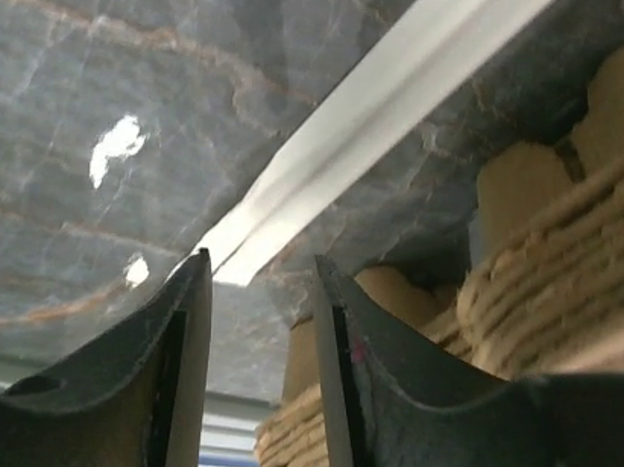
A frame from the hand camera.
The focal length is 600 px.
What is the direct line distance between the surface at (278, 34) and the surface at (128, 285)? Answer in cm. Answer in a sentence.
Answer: The actual distance between the surface at (278, 34) and the surface at (128, 285) is close to 11.0 cm.
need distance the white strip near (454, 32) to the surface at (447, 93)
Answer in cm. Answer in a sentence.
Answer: The estimated distance from the surface at (447, 93) to the white strip near (454, 32) is 1.8 cm.
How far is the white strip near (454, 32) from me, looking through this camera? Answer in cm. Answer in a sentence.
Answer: The white strip near (454, 32) has a depth from the camera of 13.3 cm.
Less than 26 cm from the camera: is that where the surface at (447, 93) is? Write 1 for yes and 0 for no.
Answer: 1
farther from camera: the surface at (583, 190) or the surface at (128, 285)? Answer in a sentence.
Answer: Out of the surface at (583, 190) and the surface at (128, 285), the one further from the camera is the surface at (128, 285).
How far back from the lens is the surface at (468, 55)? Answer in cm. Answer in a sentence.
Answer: The estimated depth of the surface at (468, 55) from the camera is 13.9 cm.
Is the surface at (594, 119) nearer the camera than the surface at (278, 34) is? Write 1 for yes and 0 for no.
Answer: 0
